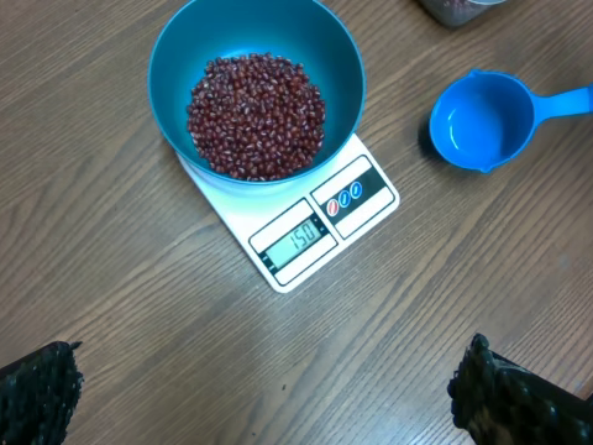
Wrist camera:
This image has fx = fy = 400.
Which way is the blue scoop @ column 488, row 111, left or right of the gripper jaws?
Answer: right
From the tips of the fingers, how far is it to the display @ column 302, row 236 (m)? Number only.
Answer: 0.281
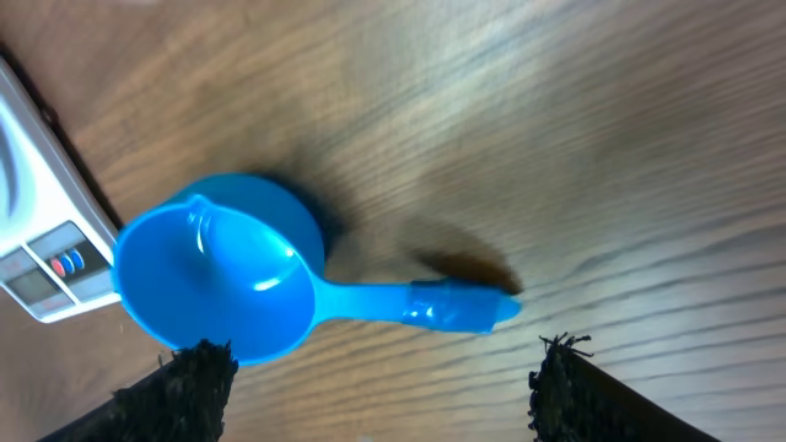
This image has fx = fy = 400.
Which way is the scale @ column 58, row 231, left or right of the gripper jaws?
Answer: left
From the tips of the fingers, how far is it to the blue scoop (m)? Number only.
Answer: 0.155
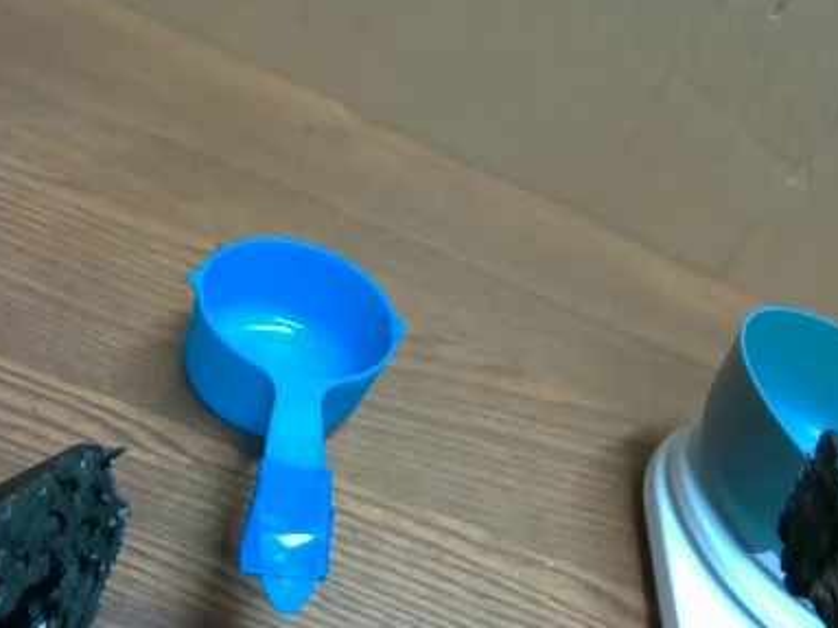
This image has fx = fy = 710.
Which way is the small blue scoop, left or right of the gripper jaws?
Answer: left
